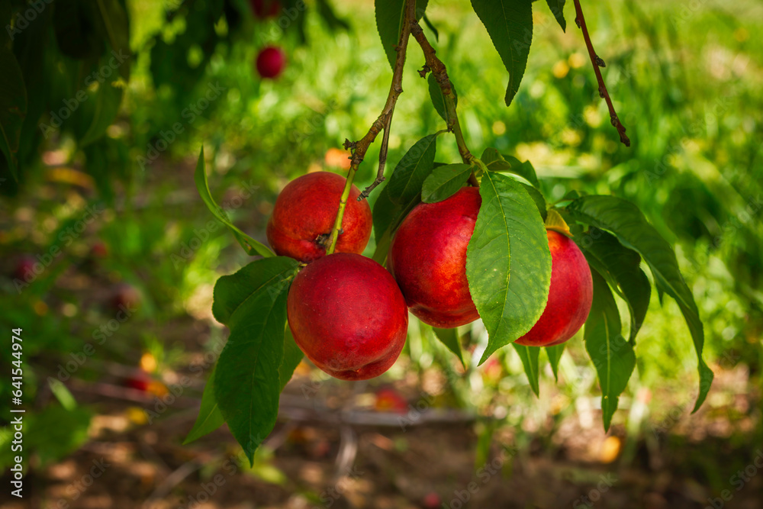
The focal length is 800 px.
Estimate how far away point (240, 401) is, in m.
0.397
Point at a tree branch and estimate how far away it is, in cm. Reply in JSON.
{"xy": [445, 90], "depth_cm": 44.3}
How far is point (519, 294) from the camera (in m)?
0.390
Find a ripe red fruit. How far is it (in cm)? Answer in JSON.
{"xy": [436, 259], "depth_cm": 41.6}
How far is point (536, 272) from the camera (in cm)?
39.4
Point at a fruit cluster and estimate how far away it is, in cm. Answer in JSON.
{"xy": [416, 277], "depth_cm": 42.2}
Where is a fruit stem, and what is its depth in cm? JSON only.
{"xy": [341, 209], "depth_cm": 43.0}
